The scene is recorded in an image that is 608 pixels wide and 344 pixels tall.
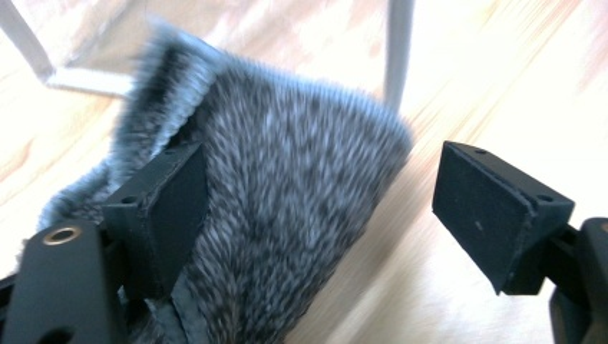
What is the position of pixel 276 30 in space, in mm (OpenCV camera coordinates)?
(-17, -86, 188)

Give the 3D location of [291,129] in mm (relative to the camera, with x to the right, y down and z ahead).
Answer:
(-4, -16, 114)

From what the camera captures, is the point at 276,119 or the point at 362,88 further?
the point at 362,88

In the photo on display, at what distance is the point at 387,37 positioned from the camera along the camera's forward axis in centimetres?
17.7

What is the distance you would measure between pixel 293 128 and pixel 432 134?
0.070m

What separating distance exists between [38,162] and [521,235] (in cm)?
19.9

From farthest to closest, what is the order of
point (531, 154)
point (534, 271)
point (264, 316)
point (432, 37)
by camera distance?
point (432, 37) → point (531, 154) → point (264, 316) → point (534, 271)

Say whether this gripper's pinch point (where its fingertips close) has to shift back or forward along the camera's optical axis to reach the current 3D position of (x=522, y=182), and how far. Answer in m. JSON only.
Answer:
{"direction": "back", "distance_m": 0.041}

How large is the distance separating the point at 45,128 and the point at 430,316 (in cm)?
20.5

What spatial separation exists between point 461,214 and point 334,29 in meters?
0.142

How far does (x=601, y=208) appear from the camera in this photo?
0.396 ft

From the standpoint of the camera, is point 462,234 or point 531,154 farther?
point 531,154

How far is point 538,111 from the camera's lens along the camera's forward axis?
0.476ft

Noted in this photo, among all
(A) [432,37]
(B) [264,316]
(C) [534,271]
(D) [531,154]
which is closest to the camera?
(C) [534,271]

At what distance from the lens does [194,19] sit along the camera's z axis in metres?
0.200

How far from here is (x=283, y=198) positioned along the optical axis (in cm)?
11.3

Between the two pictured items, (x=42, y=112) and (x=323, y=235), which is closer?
(x=323, y=235)

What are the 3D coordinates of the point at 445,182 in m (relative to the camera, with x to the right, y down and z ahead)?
(0.041, 0.003, 0.091)

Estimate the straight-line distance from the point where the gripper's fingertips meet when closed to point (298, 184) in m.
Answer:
0.012

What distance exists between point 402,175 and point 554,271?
77mm

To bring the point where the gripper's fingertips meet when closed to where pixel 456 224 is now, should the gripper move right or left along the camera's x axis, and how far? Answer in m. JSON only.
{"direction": "right", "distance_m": 0.037}

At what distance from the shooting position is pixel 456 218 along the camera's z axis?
8.5 cm

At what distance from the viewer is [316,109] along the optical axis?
11.4 cm

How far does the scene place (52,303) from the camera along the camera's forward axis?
4.6cm

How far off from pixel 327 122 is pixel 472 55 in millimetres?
108

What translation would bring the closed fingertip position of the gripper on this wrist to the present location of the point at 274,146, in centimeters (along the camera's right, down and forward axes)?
(-1.5, -0.5, 0.7)

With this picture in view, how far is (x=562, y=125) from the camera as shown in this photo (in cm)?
14.0
